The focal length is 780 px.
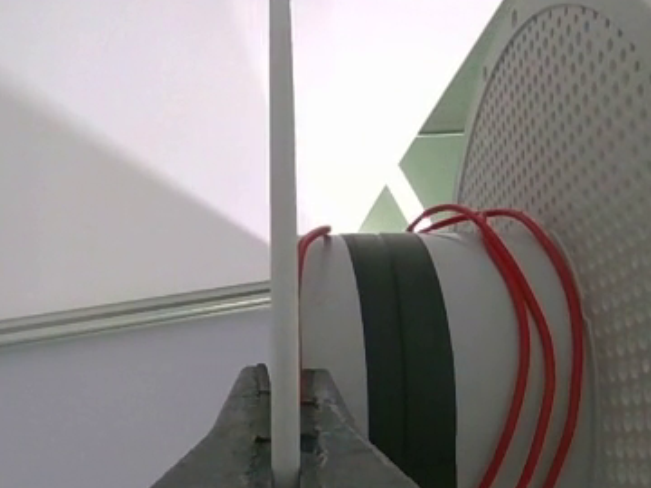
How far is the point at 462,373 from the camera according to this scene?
0.163 m

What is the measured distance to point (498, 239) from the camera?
181mm

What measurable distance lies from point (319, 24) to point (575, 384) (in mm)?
692

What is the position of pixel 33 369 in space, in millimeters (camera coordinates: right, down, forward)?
(-386, 166, 1005)

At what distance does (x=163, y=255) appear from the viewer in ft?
3.330

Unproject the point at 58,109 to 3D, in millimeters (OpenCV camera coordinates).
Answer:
(-259, -130, 752)

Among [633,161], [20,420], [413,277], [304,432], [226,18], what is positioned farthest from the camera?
[20,420]

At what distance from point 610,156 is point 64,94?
2.224 ft

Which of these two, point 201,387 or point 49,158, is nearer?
point 49,158

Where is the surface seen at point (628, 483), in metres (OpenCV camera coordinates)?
(0.053, 0.042, 0.135)

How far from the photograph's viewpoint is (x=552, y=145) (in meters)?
0.173

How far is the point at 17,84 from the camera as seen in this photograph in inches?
27.87

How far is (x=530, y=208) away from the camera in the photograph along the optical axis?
186mm

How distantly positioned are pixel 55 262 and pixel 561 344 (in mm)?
868

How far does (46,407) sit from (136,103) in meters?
0.434

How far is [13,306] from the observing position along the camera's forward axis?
3.221ft

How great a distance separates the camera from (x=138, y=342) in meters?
1.078

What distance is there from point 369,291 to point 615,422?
0.193 ft

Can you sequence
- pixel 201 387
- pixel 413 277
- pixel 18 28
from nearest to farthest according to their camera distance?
pixel 413 277
pixel 18 28
pixel 201 387

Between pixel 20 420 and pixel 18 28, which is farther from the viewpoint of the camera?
pixel 20 420

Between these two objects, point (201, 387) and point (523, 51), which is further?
point (201, 387)

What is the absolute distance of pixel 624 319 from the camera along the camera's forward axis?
0.453 feet

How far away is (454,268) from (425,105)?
32.20 inches
